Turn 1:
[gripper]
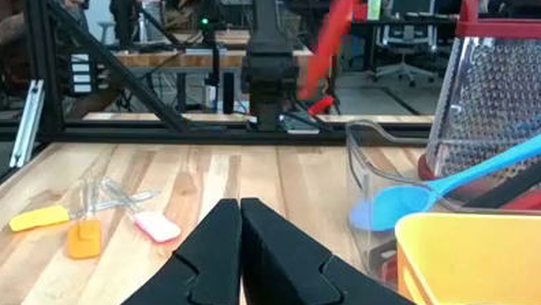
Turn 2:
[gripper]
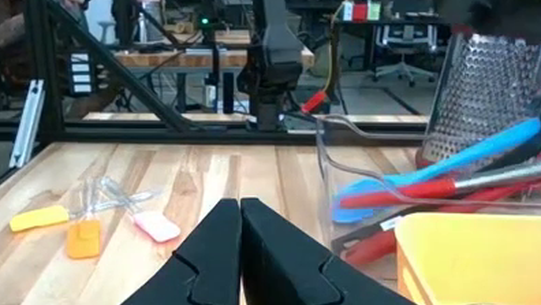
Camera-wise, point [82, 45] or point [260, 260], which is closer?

Point [260, 260]

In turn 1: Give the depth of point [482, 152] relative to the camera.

54.1 cm

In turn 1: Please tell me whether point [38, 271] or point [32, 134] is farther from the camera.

Point [32, 134]

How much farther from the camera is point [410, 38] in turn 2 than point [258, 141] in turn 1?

320.5 cm

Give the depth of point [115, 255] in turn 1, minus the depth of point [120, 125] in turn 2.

-32.7 cm

